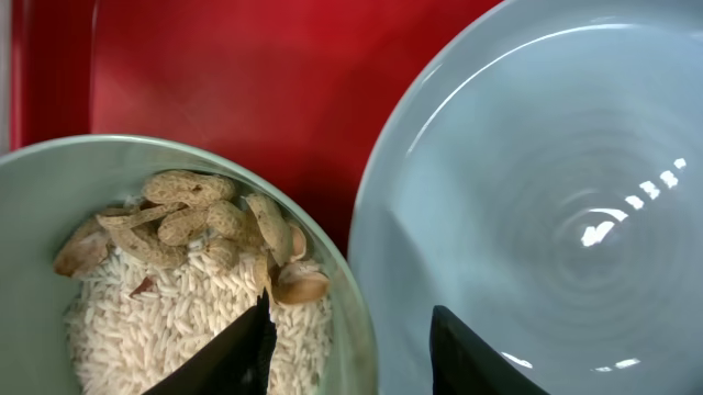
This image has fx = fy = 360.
Input: Which direction and how far sideways to align the fingertips with the smooth pale green bowl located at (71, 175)?
Output: With respect to the gripper tips, the lateral displacement of the smooth pale green bowl is 8.1 cm left.
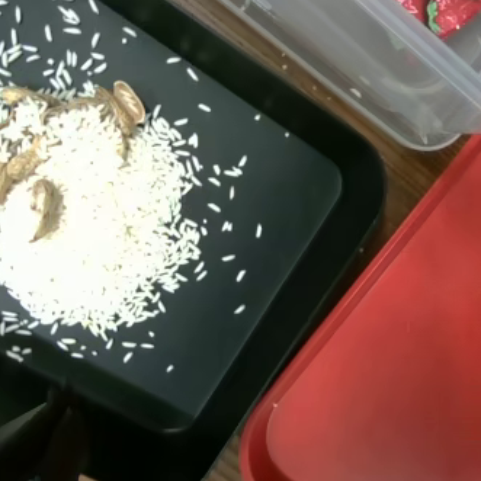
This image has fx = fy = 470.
Input: Which direction and how far sideways to align the fingertips with the black tray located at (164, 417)?
Output: With respect to the gripper tips, the lateral displacement of the black tray is 7.4 cm left.
